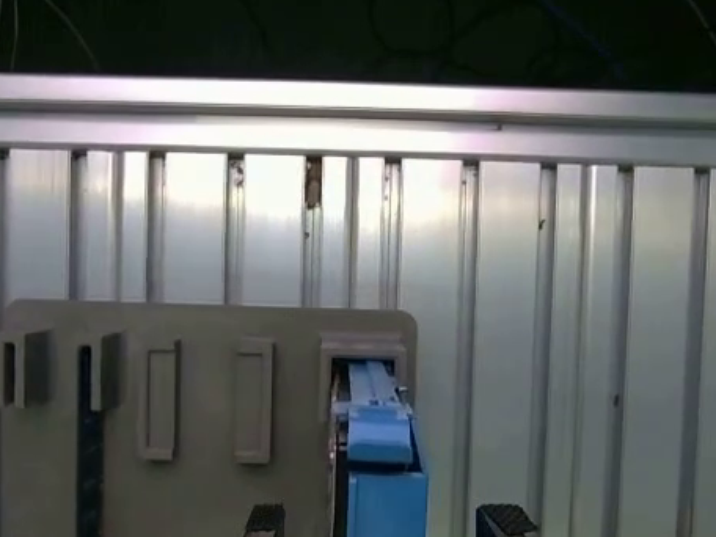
1. Looking at this photo, what's the depth of point (493, 435)?
~32.2 cm
2. Note to self: check how much farther point (105, 27) is from the camera than point (380, 222).
~81.4 cm
3. What's the depth to point (289, 261)?
~31.8 cm
4. Checking: how far is point (105, 27) from point (289, 261)?
~101.8 cm
5. Distance of point (380, 222) relative to point (385, 175)?
~2.5 cm
